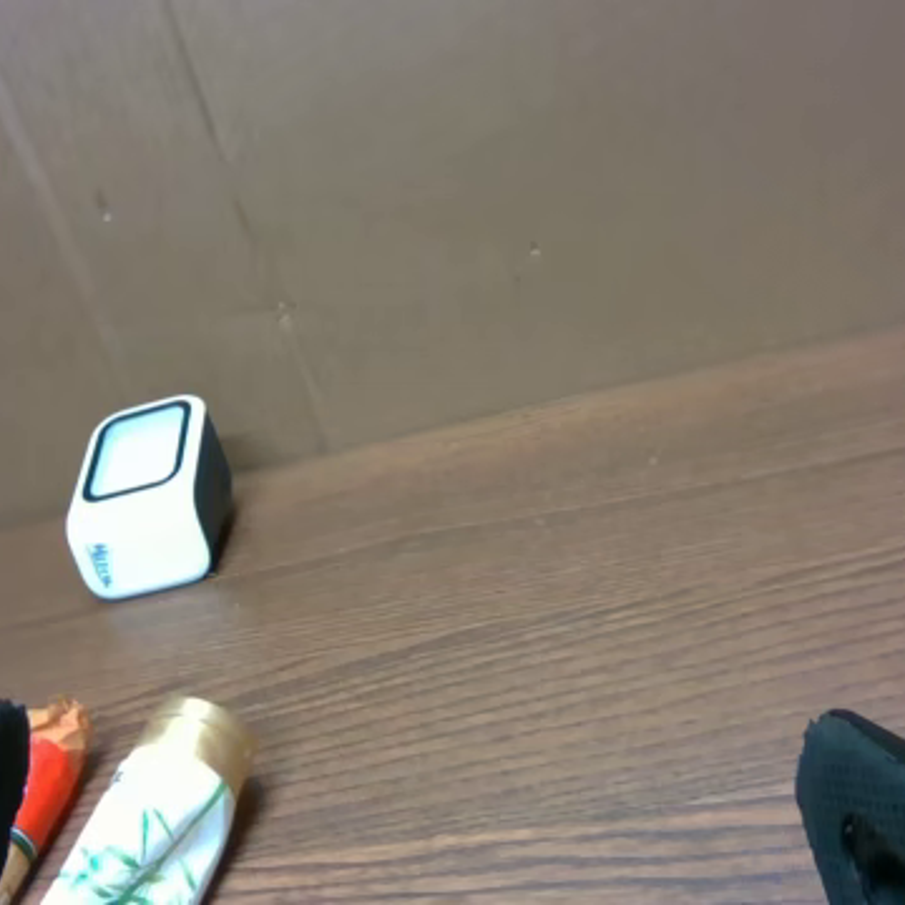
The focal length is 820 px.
Query: To line the tool tip up with the tube at (x=144, y=858), do you move up or down in the image?
Result: down
